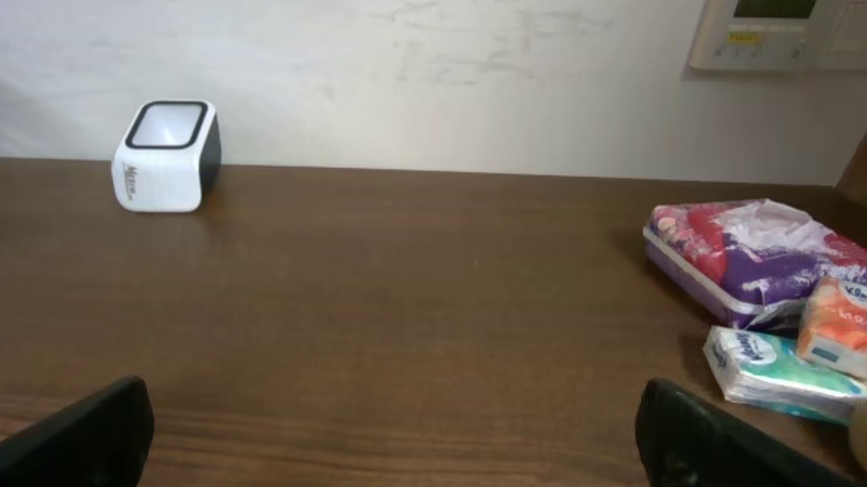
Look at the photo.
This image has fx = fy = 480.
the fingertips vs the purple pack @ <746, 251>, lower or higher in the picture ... Lower.
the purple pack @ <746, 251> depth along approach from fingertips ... 9.7 inches.
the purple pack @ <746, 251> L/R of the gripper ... Right.
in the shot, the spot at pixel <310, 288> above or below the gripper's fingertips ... Above.
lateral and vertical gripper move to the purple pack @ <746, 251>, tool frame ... Right: 10.4 inches / down: 3.6 inches.
